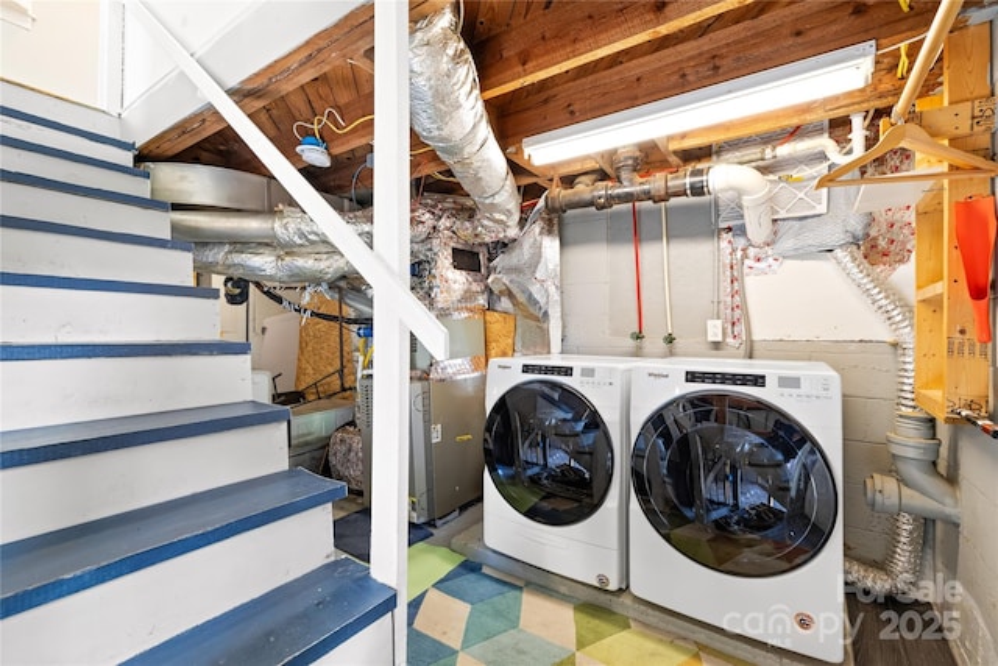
Q: does the white metal pipe at pixel 666,267 exceed 10 feet in distance from the camera
A: no
Q: Depth comparison between the wooden shelf at pixel 944,264 and the white front-load washer at pixel 557,464: which is farther?
A: The white front-load washer, I'd say.
Q: In this picture, how far from the camera is pixel 390,14?
A: 4.0 feet or so.
Q: What's the camera depth reading for pixel 763,326?
A: Somewhere near 7.9 feet.
Q: Find the distance between pixel 166,492 and the camera.
A: Roughly 3.9 feet from the viewpoint.
Q: Between the white metal pipe at pixel 666,267 and the wooden shelf at pixel 944,264, how far is it?
A: I'd say 3.9 feet.
